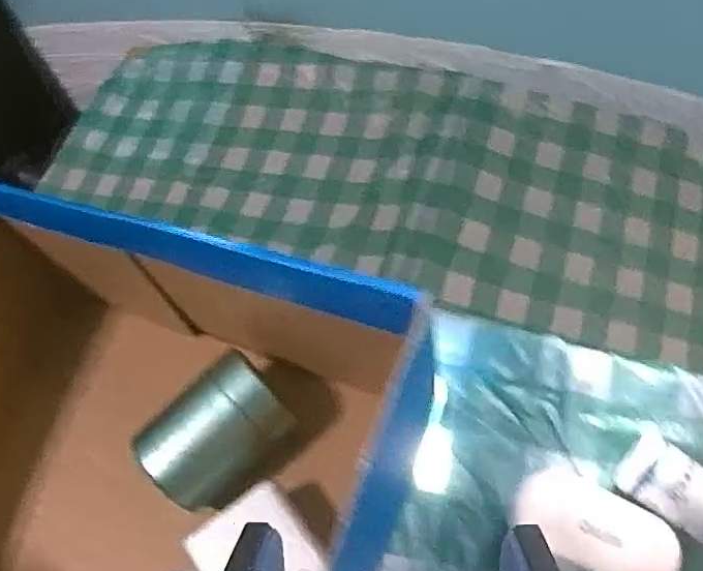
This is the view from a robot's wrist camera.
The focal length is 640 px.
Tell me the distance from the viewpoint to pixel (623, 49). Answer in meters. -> 0.679 m.
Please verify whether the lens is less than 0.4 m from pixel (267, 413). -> Yep.
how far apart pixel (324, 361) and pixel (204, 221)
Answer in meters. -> 0.569 m.
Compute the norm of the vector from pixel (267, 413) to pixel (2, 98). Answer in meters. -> 1.073 m.
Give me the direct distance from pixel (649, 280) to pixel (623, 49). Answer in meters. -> 0.282 m.
